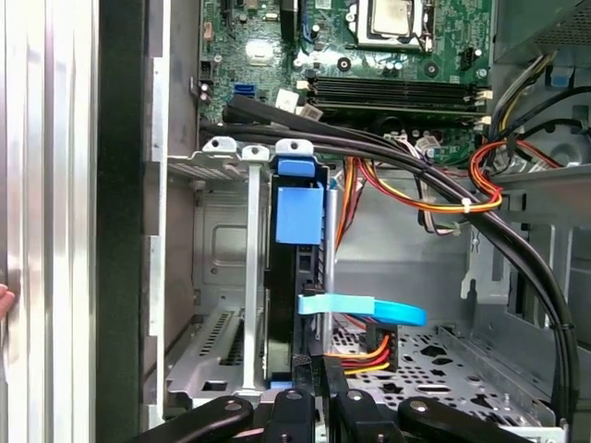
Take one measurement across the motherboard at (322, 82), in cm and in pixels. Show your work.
True size ~ 24.1 cm
Opposite edges: (200, 82), (488, 82)
Size in the image = 488 - 200 = 288 px
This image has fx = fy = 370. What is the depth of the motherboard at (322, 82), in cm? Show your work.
Depth = focal length * true size / size in the image = 370 * 24.1 / 288 = 31.0 cm
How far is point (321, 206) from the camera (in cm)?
17.0
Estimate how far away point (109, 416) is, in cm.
15.3
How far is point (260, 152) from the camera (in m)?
0.166
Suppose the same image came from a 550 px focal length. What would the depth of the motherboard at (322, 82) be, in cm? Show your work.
Depth = focal length * true size / size in the image = 550 * 24.1 / 288 = 46.0 cm
